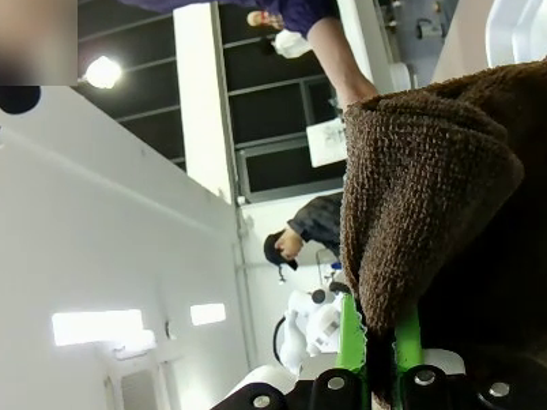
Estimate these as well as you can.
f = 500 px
Input: Let me know the depth of the spot at pixel (70, 401). Measure in m.
Output: approximately 2.39 meters
Input: please estimate depth for the spot at pixel (516, 343)
Measure in m.
Output: approximately 0.13 meters
Input: Camera distance of the spot at pixel (49, 248) in m?
Output: approximately 2.51 meters
Input: The spot at pixel (221, 271) — depth in m?
Output: approximately 5.51 meters
Input: Is it the spot at pixel (124, 22) or the spot at pixel (17, 191) that's farther from the camera?
Output: the spot at pixel (124, 22)
Input: Give me the range from the camera to the spot at pixel (305, 177). Measure in m.
Output: approximately 6.53 meters
Input: Could you work out the distance between the spot at pixel (70, 401) and the spot at pixel (124, 22) in m?
Output: approximately 5.25 meters
